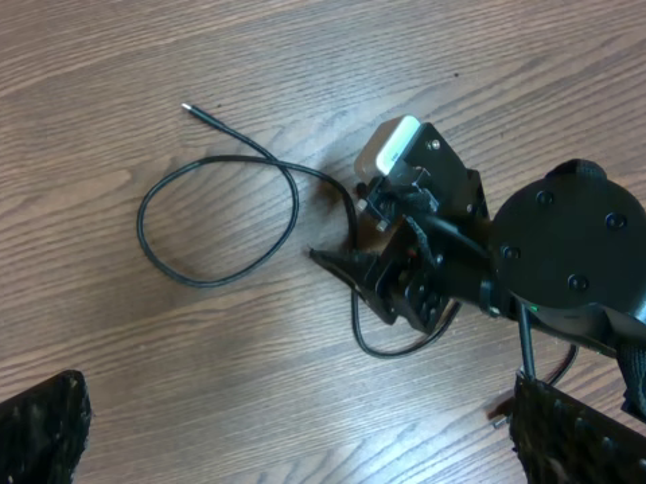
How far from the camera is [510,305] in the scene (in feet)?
0.81

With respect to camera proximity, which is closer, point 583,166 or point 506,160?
point 583,166

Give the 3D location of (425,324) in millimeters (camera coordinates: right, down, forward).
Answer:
(68, 55, 295)

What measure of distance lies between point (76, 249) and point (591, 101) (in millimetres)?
465

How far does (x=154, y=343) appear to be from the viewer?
1.197 feet

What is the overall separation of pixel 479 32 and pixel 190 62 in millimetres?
248

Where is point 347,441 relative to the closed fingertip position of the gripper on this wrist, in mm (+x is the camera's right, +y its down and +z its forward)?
(26, 144, 295)

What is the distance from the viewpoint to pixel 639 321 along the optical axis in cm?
16.0

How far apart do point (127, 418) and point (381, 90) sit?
354 mm

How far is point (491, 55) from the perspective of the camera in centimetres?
38.3

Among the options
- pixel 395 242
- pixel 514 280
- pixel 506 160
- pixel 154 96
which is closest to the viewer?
pixel 514 280

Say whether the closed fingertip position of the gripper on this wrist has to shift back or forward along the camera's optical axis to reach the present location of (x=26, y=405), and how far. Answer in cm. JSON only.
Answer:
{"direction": "back", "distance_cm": 2.2}

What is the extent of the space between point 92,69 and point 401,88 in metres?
0.26

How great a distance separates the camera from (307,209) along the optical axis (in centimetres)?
37.3

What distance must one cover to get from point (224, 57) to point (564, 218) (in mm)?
291

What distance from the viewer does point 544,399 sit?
3.37 inches

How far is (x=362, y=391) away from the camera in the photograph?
0.39 m

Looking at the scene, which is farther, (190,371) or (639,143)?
(639,143)

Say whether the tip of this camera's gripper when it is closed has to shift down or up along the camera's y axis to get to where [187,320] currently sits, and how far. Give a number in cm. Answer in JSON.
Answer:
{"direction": "down", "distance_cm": 3.3}

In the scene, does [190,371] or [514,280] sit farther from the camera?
[190,371]

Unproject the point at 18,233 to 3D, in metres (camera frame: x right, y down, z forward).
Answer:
(-0.250, -0.007, 0.347)

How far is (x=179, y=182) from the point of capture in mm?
360

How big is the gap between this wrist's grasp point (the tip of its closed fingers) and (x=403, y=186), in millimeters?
163

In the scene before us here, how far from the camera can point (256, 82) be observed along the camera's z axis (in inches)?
14.25

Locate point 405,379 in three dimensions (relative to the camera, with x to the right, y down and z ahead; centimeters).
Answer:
(7.3, 12.3, 39.2)

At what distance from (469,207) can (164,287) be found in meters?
0.25

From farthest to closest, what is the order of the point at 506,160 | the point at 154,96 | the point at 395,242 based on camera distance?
the point at 506,160 → the point at 154,96 → the point at 395,242
